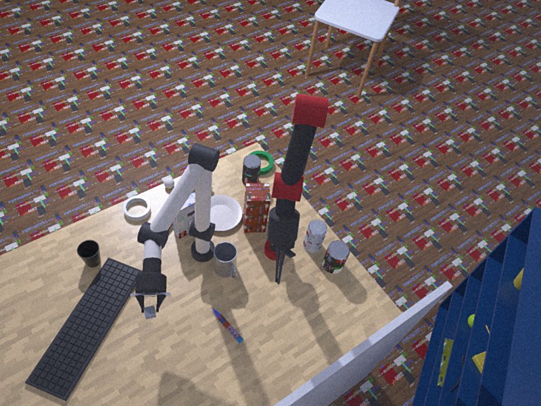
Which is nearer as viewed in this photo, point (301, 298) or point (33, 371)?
point (33, 371)

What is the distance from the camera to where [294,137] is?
0.98 meters

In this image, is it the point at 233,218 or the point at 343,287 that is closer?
the point at 343,287

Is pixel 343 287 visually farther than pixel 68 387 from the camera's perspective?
Yes

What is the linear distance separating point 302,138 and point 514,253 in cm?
114.0

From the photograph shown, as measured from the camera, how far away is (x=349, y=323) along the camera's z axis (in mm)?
1530

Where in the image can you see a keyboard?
(84, 330)

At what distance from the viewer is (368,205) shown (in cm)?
261.9

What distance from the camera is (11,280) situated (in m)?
1.50

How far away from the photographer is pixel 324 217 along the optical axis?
2542 millimetres

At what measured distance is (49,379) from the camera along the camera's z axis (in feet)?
4.35

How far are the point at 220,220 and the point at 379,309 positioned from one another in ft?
2.07

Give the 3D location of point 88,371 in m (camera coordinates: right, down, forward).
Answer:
(-0.528, 0.491, 1.365)

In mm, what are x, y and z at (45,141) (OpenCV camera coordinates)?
(-1272, -350, 2654)

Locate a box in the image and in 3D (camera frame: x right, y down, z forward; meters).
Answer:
(256, 207), at (-0.046, 0.015, 1.563)

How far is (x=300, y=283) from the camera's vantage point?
5.238 ft

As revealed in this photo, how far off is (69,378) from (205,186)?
67.1 centimetres

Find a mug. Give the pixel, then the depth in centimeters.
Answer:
(225, 254), 160.3 centimeters

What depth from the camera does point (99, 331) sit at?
141.9 centimetres

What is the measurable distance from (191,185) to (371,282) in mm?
744
